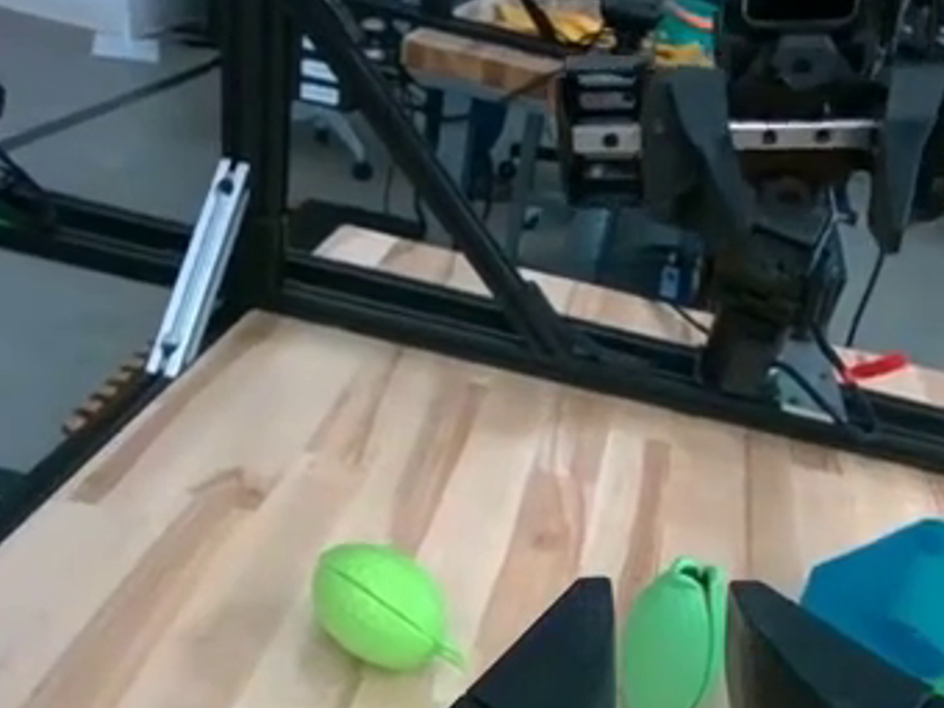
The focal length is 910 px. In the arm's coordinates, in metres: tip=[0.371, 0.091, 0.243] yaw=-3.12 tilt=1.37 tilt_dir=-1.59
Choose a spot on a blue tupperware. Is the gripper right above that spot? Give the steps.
Blue tupperware: pixel (923, 592)
Where the gripper would land: below the picture
Error right in the picture ≈ 0.217 m
Error up in the picture ≈ 0.311 m
Picture right, in the arm's axes = (cos(yaw), sin(yaw)) = (cos(-3.12), sin(-3.12)) = (-1.000, -0.022)
Picture up, in the arm's axes = (-sin(yaw), cos(yaw)) = (0.022, -1.000)
Move = error right × picture right + error up × picture up = 0.217 × (-1.000, -0.022) + 0.311 × (0.022, -1.000) = (-0.210, -0.316) m
Goal = tip + move = (0.371, 0.091) + (-0.210, -0.316) = (0.161, -0.225) m
Length of the move = √((-0.210)² + (-0.316)²) = 0.379 m
Lined up (within 0.02 m)? 0.379 ≥ 0.02, so no
